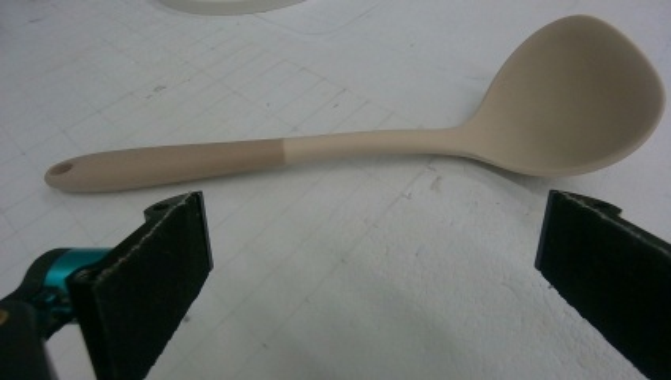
more distant of the ladle @ <317, 149> / pixel <298, 27>: pixel <298, 27>
camera-to-pixel <461, 271> distance: 15.0cm
distance camera to pixel <113, 238>: 17.0cm
larger camera distance pixel <136, 98> or pixel <516, 114>: pixel <136, 98>
nearer the camera, pixel <136, 364> or pixel <54, 78>: pixel <136, 364>
